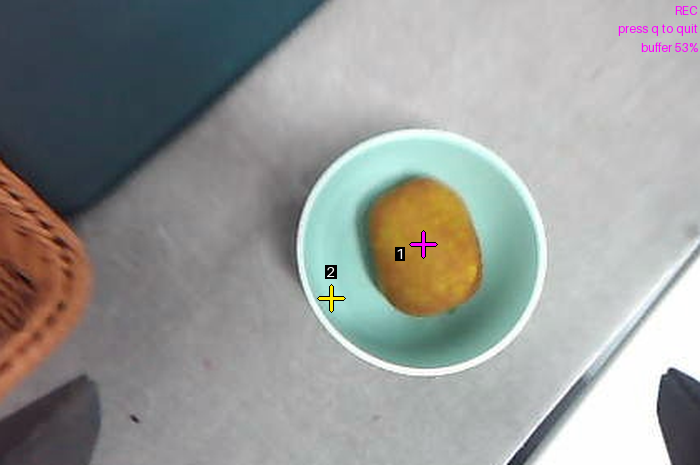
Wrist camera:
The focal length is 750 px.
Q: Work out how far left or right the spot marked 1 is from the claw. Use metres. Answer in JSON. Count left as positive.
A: {"left_m": -0.020}
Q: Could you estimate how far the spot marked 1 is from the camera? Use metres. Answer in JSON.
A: {"result_m": 0.373}
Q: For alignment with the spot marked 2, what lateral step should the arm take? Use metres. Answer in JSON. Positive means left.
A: {"left_m": 0.027}
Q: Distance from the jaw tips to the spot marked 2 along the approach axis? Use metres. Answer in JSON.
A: {"result_m": 0.248}
